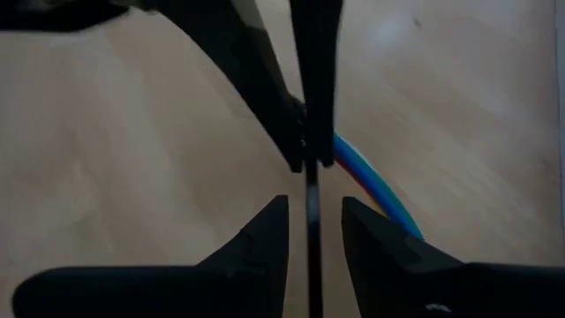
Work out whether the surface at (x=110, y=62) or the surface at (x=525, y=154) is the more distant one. surface at (x=110, y=62)
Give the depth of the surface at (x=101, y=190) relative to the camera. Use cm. 16.7
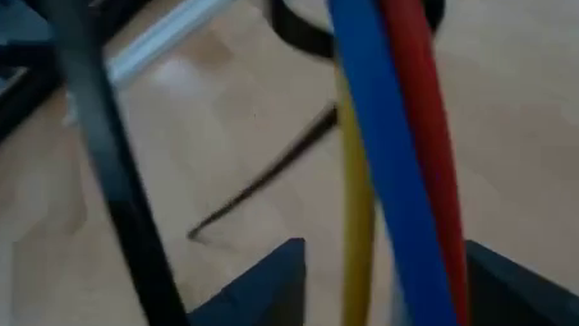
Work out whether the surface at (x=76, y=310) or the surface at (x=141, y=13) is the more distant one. surface at (x=141, y=13)
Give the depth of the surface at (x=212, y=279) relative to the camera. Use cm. 24.6
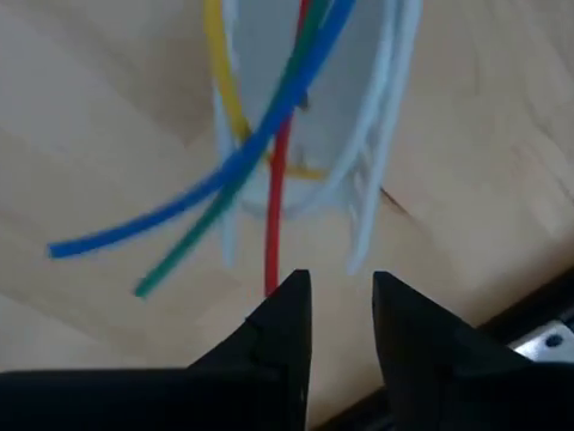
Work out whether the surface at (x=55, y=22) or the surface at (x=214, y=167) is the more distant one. surface at (x=214, y=167)
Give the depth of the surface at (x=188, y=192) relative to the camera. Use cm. 18.3
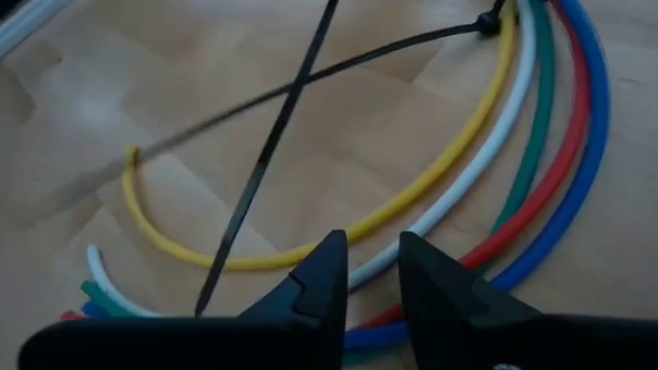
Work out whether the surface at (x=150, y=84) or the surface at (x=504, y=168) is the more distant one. surface at (x=150, y=84)
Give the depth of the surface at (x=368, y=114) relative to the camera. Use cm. 15.6
